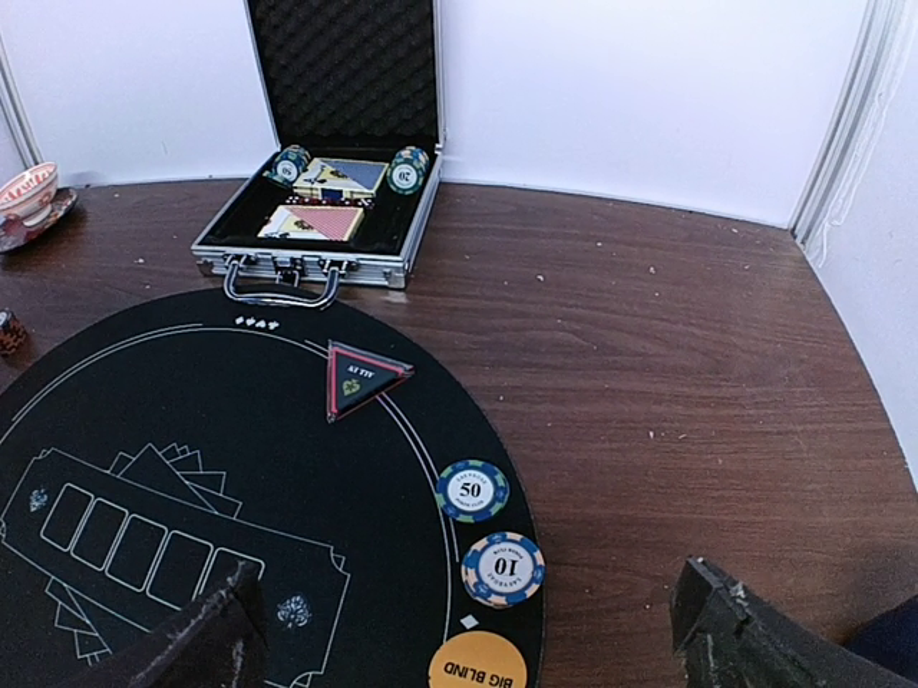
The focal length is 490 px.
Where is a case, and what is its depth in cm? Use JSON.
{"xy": [352, 79], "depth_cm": 46.1}
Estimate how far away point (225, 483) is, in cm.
27.3
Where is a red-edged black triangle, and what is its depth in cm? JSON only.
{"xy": [362, 376], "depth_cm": 33.3}
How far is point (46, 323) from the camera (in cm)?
36.7
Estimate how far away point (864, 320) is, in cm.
42.9
